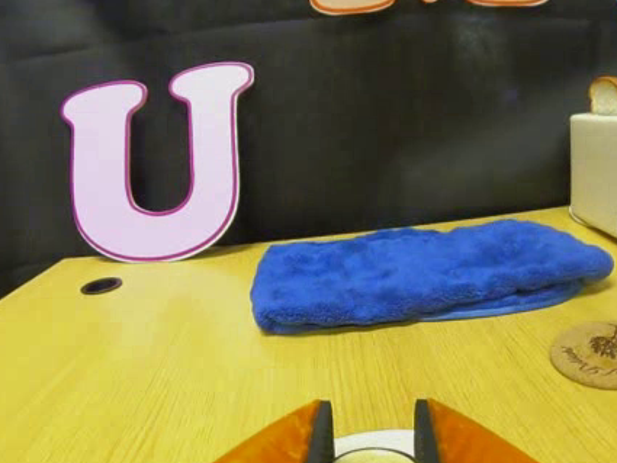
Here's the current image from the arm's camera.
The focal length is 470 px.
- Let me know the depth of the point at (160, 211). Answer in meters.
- 0.668 m.
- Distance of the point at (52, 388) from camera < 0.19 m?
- No.
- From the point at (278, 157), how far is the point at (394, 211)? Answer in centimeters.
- 18.6 cm.
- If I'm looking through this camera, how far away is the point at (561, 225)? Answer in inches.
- 21.5 in.
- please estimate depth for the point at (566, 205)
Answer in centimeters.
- 62.2 cm.
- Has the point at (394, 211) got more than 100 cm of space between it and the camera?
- No.
